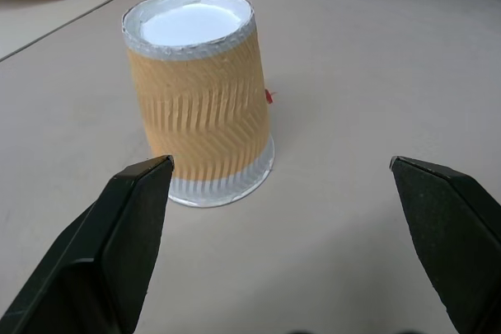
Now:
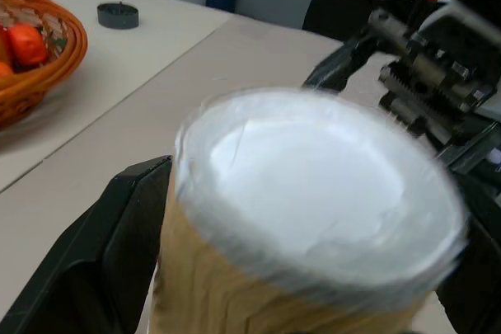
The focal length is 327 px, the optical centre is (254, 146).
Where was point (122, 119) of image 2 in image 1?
out of view
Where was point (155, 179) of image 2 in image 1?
on the gripper
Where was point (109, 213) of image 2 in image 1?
on the gripper
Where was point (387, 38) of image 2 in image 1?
out of view
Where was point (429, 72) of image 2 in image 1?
out of view
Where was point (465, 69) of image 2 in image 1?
out of view
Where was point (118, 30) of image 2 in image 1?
out of view
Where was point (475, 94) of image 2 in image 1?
out of view
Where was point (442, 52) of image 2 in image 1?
out of view
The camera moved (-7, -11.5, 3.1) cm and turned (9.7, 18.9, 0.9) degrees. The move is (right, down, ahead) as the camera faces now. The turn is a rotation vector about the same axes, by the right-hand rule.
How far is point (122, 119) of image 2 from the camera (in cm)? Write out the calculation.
In image 1: out of view, so can't triangulate
Depth: about 33.5 cm
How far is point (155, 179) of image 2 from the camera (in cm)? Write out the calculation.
In image 1: it moves with the camera, so can't triangulate
Depth: about 7.9 cm
